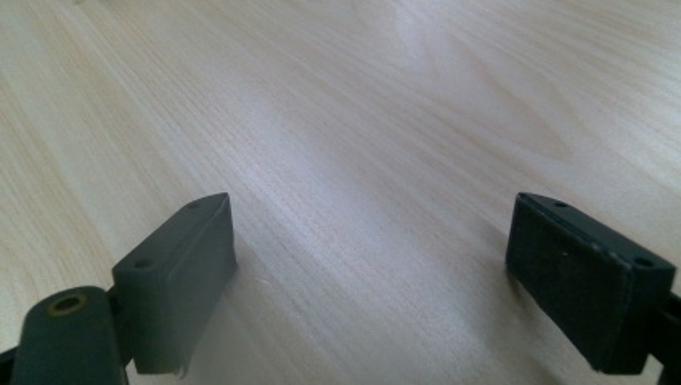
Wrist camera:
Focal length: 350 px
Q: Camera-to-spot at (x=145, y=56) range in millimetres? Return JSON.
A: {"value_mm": 147}
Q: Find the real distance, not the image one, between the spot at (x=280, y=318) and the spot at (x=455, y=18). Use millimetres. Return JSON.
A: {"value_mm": 144}
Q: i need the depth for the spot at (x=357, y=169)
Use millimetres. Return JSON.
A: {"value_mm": 118}
